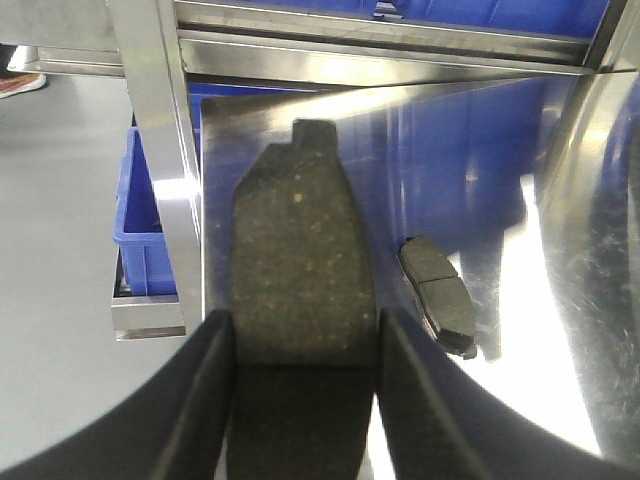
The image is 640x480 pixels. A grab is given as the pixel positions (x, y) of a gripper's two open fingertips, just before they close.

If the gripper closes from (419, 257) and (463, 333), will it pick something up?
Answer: No

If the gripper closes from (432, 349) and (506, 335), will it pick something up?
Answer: No

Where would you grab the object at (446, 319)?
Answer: [[402, 292], [472, 284]]

